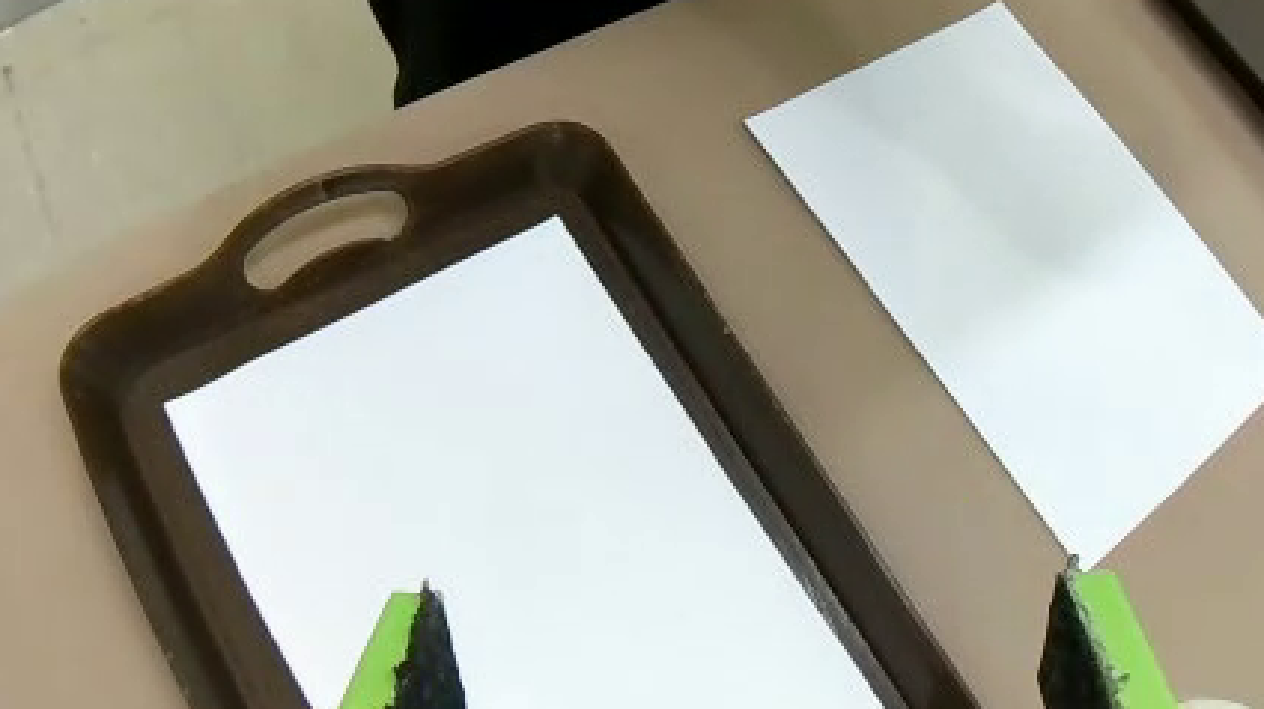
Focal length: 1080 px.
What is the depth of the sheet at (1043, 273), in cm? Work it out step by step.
Actual span ≈ 29.4 cm
Edges: (883, 59), (1190, 469)
Apparent span = √((1190 − 883)² + (469 − 59)²) = 512 px
Depth = focal length × actual span ÷ apparent span = 1080 × 29.4 ÷ 512 = 62.0 cm
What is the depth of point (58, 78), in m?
1.452
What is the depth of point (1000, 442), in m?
0.529
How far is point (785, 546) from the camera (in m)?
0.477
